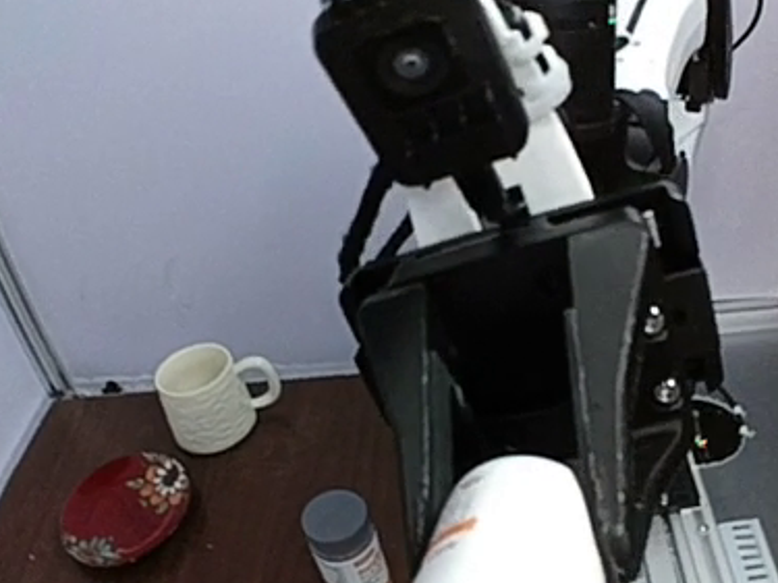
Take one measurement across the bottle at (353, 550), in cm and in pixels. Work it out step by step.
Actual size: about 5.0 cm
Endpoints: (317, 564), (378, 542)
Apparent size = sqrt((378 - 317)^2 + (564 - 542)^2) = 65 px
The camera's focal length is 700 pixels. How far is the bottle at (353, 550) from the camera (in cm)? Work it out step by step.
Distance from the camera = focal length * actual size / apparent size = 700 * 5.0 / 65 = 53.8 cm
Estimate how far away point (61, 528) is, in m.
0.626
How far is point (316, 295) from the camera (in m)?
0.825
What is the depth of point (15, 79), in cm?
64.7
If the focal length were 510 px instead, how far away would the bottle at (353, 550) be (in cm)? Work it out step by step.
Distance from the camera = focal length * actual size / apparent size = 510 * 5.0 / 65 = 39.2 cm
